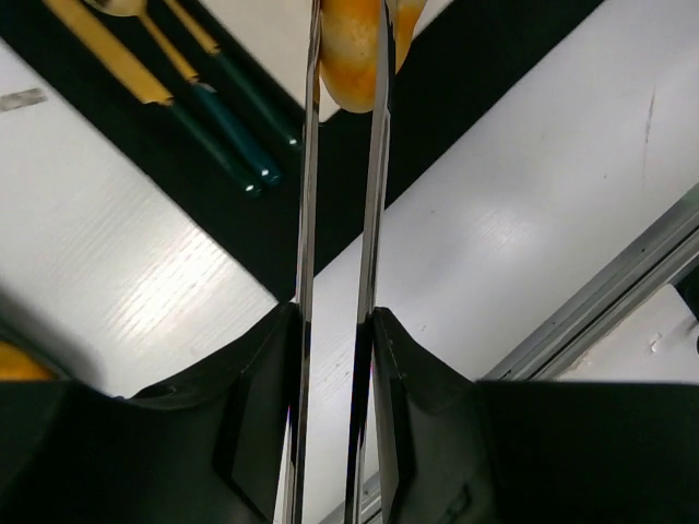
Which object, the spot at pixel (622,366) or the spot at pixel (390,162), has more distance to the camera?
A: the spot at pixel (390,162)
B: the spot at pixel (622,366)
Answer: B
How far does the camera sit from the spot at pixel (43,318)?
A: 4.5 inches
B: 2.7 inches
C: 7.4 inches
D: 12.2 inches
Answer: D
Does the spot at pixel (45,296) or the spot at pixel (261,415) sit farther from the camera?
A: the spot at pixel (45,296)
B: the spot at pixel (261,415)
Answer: A
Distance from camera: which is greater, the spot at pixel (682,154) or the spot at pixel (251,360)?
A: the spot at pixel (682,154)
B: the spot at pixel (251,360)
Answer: A
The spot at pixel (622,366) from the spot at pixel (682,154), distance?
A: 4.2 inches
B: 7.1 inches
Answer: B
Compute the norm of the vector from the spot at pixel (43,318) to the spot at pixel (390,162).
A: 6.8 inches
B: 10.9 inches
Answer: B
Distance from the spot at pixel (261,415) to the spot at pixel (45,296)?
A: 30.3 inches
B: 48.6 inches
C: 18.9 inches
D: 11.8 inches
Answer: D
